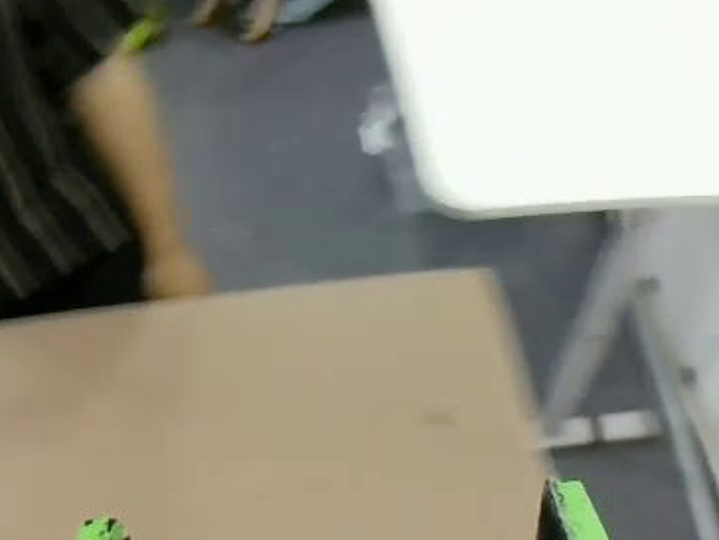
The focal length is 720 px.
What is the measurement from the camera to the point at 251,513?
20.33 inches

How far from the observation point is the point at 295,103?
2175mm

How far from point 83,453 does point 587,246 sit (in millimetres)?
1508

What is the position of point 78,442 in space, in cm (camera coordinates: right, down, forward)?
(-23.8, 14.0, 55.7)

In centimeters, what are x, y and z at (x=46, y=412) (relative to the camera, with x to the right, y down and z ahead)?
(-27.4, 11.9, 57.5)

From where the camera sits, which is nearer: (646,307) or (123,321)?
(123,321)

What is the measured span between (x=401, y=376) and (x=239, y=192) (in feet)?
4.76

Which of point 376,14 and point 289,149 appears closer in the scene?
point 289,149

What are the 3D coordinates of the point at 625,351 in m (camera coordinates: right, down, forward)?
(0.632, 0.183, 1.614)

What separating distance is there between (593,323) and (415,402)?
0.64m

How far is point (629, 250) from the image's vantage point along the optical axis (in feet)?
3.12

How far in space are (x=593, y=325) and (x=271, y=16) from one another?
1.73 meters

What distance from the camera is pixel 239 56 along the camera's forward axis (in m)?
2.35

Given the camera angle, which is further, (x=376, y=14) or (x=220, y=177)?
(x=376, y=14)

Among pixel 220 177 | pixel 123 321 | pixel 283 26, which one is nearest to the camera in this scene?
pixel 123 321

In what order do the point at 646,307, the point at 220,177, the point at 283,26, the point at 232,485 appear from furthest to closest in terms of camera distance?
the point at 283,26 → the point at 220,177 → the point at 646,307 → the point at 232,485

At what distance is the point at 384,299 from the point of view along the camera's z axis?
628 mm

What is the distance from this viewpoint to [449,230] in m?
1.84

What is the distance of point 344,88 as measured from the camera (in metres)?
2.22

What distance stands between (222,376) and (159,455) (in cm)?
8.6

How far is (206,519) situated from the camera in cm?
51.5

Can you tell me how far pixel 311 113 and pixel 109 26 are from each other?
1.48 meters

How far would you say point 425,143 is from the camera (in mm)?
743
